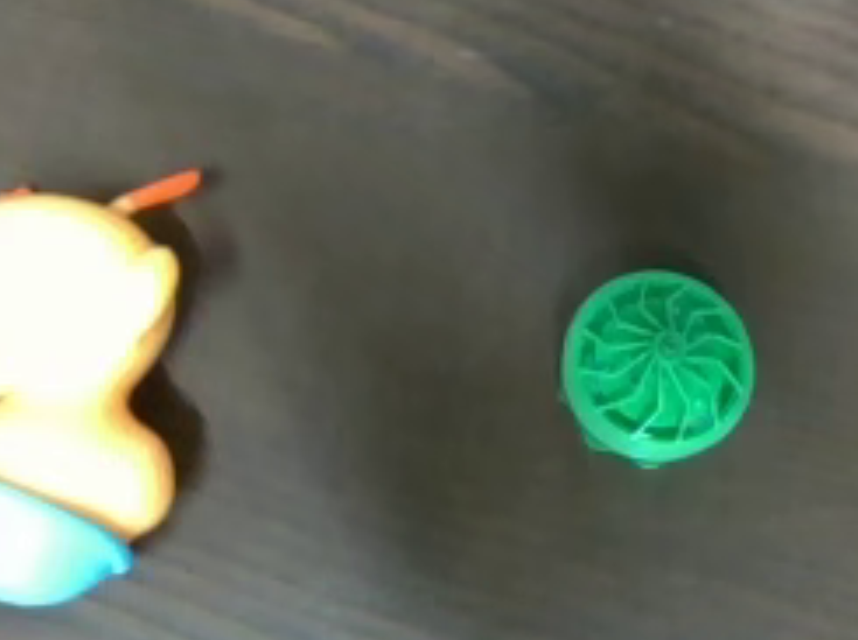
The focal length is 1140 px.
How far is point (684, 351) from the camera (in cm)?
30.2
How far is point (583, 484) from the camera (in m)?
0.317
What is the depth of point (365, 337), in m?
0.324
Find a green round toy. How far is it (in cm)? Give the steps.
Position in the image: (660, 361)
Opposite edges: (656, 271), (656, 463)
Apparent size = 463 - 271 = 192 px
Actual size ≈ 5.2 cm
Depth = focal length * actual size / apparent size = 1140 * 5.2 / 192 = 30.9 cm
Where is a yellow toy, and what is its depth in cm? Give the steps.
Position in the image: (43, 491)
Opposite edges: (32, 604), (64, 196)
Apparent size = sqrt((64 - 32)^2 + (604 - 196)^2) = 409 px
Actual size ≈ 10.0 cm
Depth = focal length * actual size / apparent size = 1140 * 10.0 / 409 = 27.9 cm
